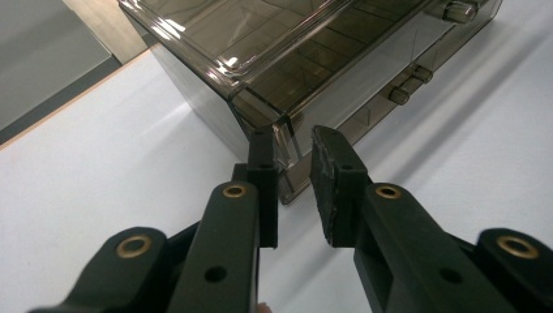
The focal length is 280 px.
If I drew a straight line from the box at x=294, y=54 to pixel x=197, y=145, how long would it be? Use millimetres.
Straight line: 144 mm.
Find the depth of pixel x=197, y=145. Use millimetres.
It's about 233 mm away.
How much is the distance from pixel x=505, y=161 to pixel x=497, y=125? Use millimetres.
About 27 mm apart.
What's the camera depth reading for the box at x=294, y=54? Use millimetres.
It's roughly 113 mm from the lens.
